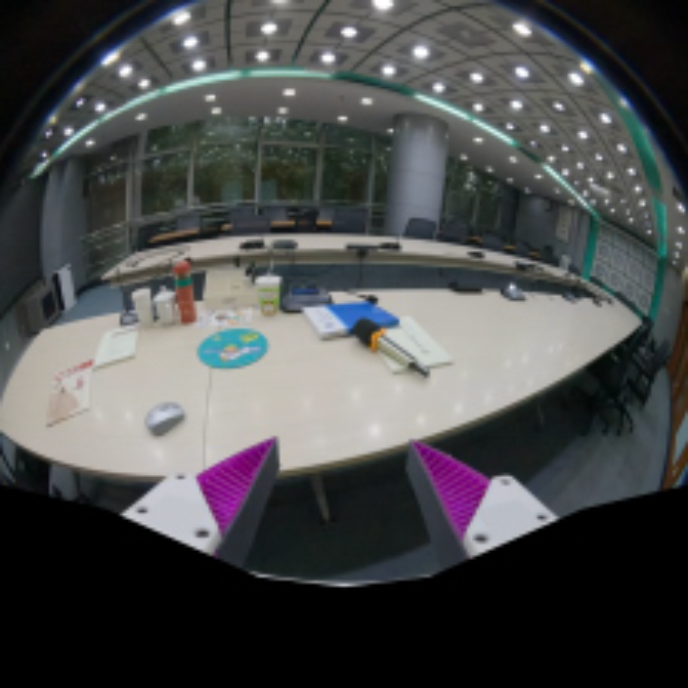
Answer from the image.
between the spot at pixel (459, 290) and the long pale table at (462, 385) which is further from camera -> spot at pixel (459, 290)
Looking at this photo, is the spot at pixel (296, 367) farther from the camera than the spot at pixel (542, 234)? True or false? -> False
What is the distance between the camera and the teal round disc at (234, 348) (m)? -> 0.74
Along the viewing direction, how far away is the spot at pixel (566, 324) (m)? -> 1.26
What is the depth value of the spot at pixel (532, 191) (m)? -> 6.64
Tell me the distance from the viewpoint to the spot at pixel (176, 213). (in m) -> 4.12
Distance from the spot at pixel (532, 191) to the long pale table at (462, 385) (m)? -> 10.45
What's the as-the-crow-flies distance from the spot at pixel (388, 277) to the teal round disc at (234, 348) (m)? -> 3.41
